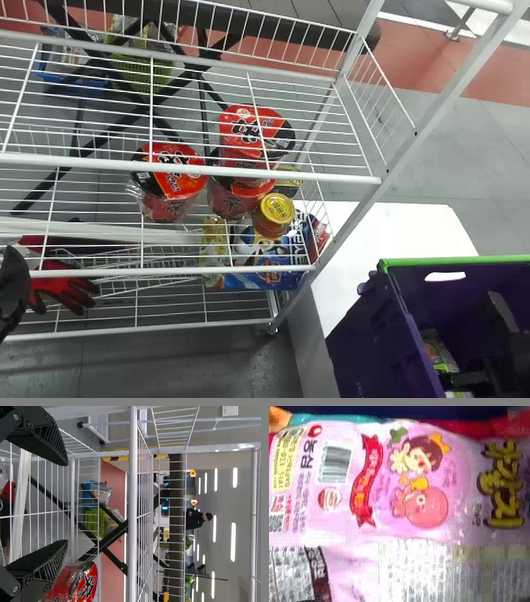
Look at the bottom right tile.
Input: Compare the depth of the surface at (371, 544) and the surface at (412, 418). Which is farther? Reply in plain English.
Output: The more distant is the surface at (412, 418).
Input: At what distance from the camera does the pink-and-red snack bag at (423, 504) appear? Reply in plain English.
Output: The pink-and-red snack bag at (423, 504) sits about 250 millimetres away.
Input: Say whether the surface at (463, 473) sits closer to the lens than the surface at (300, 421) does.
Output: Yes
Input: Say how far the surface at (387, 509) is from the pink-and-red snack bag at (423, 504). Reply in plain English.
Output: I get 23 millimetres.
